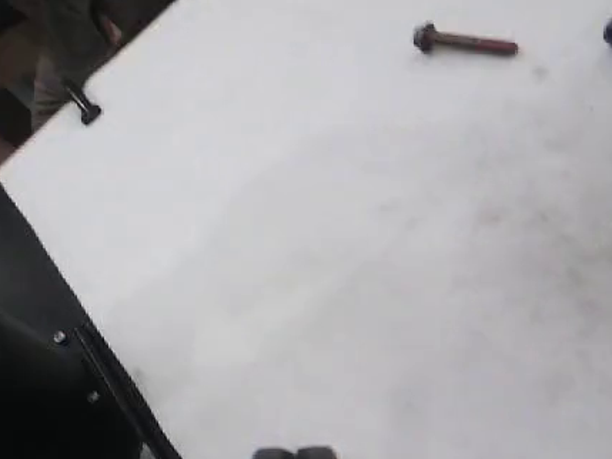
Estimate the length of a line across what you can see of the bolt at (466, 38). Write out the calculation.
Actual size ≈ 6.1 cm
Edge pixels: (414, 38), (502, 39)
Size in pixels = √((502 − 414)² + (39 − 38)²) = 88 px
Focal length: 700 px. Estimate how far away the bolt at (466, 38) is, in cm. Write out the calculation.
Distance from the camera = focal length × actual size / size in pixels = 700 × 6.1 / 88 = 48.5 cm
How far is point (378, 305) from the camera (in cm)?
41.6
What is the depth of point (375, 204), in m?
0.457
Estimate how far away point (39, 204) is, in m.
0.641
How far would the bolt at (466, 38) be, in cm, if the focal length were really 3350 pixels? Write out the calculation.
Distance from the camera = focal length × actual size / size in pixels = 3350 × 6.1 / 88 = 232.2 cm
